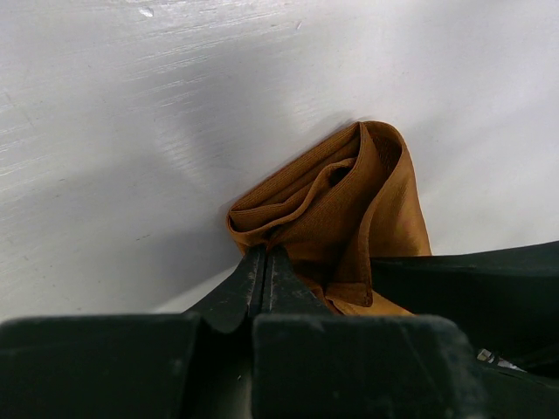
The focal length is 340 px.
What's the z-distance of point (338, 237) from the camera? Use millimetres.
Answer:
I'd estimate 147 millimetres.
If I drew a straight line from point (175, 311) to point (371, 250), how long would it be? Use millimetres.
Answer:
88 millimetres or so.
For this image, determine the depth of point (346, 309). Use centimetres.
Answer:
It's roughly 14.4 centimetres from the lens.
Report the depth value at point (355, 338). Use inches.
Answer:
Maybe 1.3 inches.
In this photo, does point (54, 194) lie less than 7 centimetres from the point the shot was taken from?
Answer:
nope
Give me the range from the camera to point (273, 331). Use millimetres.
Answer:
About 33 millimetres.
